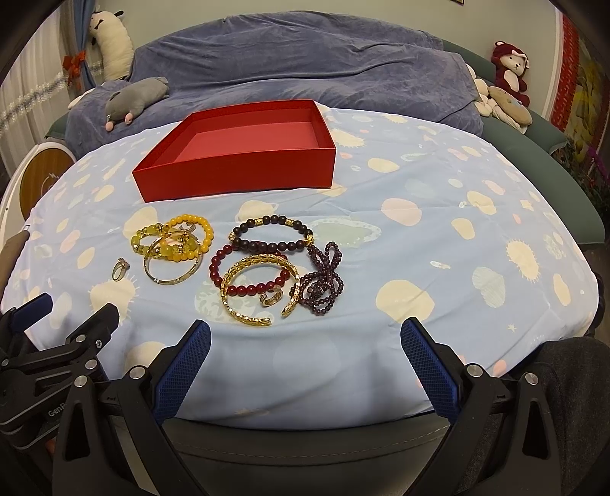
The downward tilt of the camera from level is 49 degrees.
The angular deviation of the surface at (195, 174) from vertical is 1 degree.
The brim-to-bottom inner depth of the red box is 0.047 metres.
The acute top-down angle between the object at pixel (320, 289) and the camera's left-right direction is 86 degrees.
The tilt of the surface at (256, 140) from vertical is 89 degrees.
